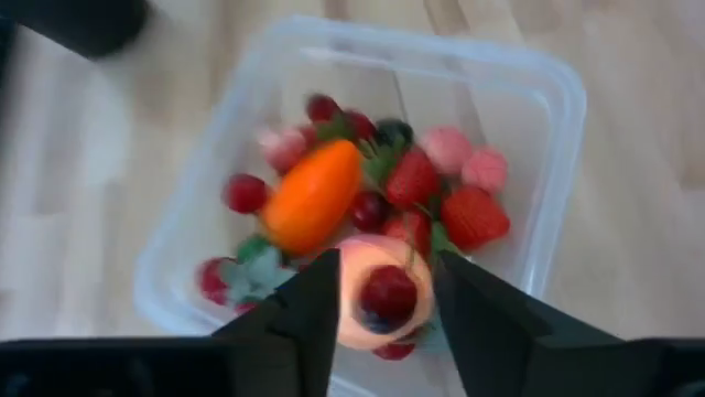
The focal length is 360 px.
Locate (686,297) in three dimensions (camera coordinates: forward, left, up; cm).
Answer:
(19.0, -17.8, -5.1)

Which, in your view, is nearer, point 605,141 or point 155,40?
point 605,141

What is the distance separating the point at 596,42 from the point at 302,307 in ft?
0.98

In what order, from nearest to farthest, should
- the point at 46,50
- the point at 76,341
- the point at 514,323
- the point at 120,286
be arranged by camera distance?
the point at 76,341, the point at 514,323, the point at 120,286, the point at 46,50

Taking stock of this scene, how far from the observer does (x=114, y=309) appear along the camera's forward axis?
24.9 cm

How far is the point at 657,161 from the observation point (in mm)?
219

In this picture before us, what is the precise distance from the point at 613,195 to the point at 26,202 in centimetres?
45.3

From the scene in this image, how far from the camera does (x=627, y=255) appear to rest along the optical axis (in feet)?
0.67

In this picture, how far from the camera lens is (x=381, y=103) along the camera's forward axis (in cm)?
27.2

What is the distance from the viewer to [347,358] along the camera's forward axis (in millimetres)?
205

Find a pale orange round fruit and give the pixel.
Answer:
(355, 265)

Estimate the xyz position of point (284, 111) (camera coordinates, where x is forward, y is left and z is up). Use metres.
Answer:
(0.288, 0.057, 0.072)

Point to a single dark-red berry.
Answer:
(388, 292)

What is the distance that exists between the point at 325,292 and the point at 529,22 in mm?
292

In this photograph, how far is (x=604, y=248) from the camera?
206 mm

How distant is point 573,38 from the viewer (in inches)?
10.36

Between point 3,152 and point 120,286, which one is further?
point 3,152

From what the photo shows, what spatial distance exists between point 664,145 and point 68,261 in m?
0.43

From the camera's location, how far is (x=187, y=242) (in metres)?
0.26
